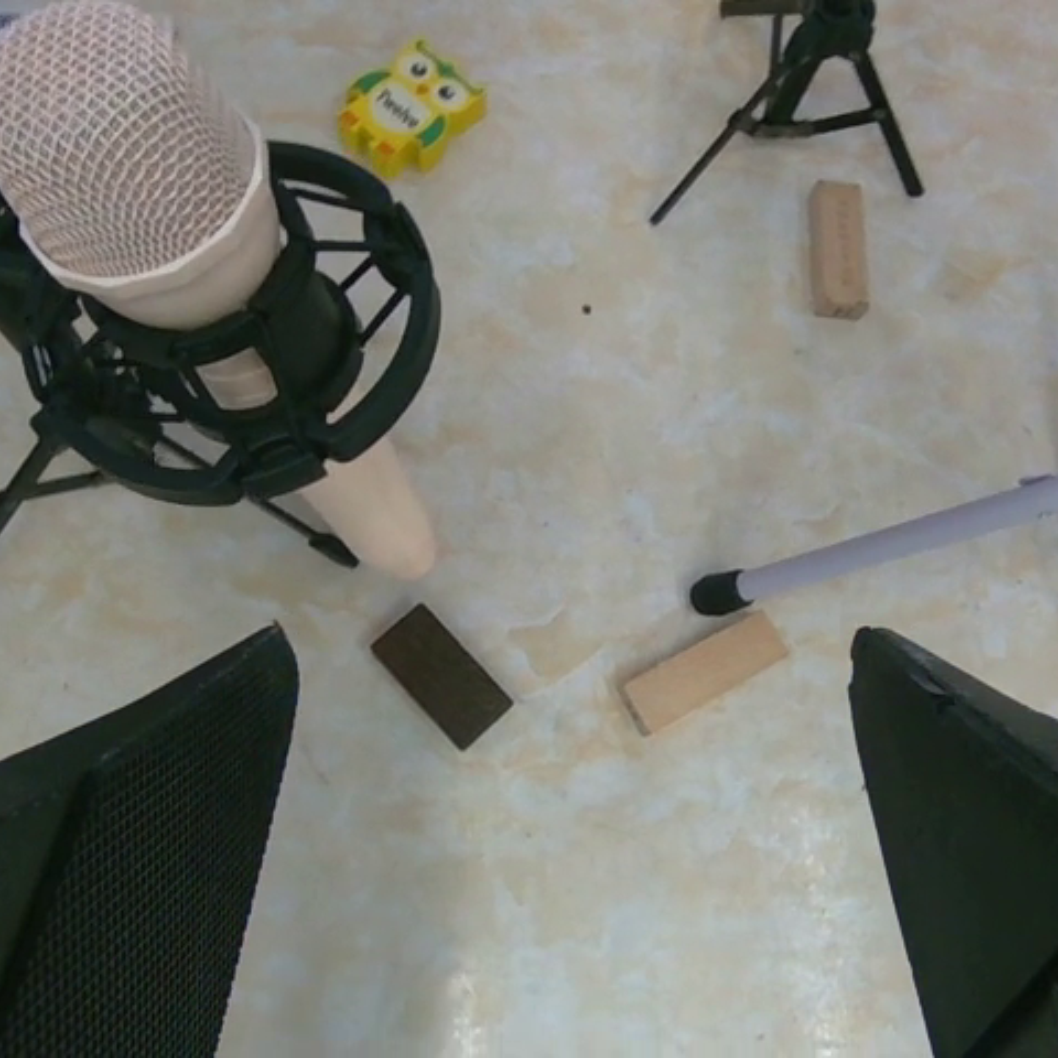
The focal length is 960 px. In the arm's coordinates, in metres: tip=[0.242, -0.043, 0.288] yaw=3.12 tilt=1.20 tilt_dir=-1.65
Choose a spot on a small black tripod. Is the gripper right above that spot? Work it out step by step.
Small black tripod: at (29, 497)
Going straight down, the gripper lands at: (476, 778)
Offset right in the picture: about -0.190 m
Offset up in the picture: about 0.108 m
Picture right, in the arm's axes = (cos(yaw), sin(yaw)) = (cos(3.12), sin(3.12)) = (-1.000, 0.022)
Picture up, in the arm's axes = (-sin(yaw), cos(yaw)) = (-0.022, -1.000)
Move = offset right * picture right + offset up * picture up = -0.190 * (-1.000, 0.022) + 0.108 * (-0.022, -1.000) = (0.188, -0.112) m
Target = tip + move = (0.242, -0.043) + (0.188, -0.112) = (0.430, -0.155) m
Length of the move = sqrt(0.188^2 + (-0.112)^2) = 0.219 m
Lined up (within 0.02 m)? 0.219 >= 0.02, so no
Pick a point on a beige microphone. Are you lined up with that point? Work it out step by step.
Beige microphone: at (142, 199)
Going straight down, the gripper lands at: (476, 778)
Offset right in the picture: about -0.078 m
Offset up in the picture: about 0.080 m
Picture right, in the arm's axes = (cos(yaw), sin(yaw)) = (cos(3.12), sin(3.12)) = (-1.000, 0.022)
Picture up, in the arm's axes = (-sin(yaw), cos(yaw)) = (-0.022, -1.000)
Move = offset right * picture right + offset up * picture up = -0.078 * (-1.000, 0.022) + 0.080 * (-0.022, -1.000) = (0.076, -0.082) m
Target = tip + move = (0.242, -0.043) + (0.076, -0.082) = (0.318, -0.125) m
Length of the move = sqrt(0.076^2 + (-0.082)^2) = 0.112 m
Lined up (within 0.02 m)? 0.112 >= 0.02, so no
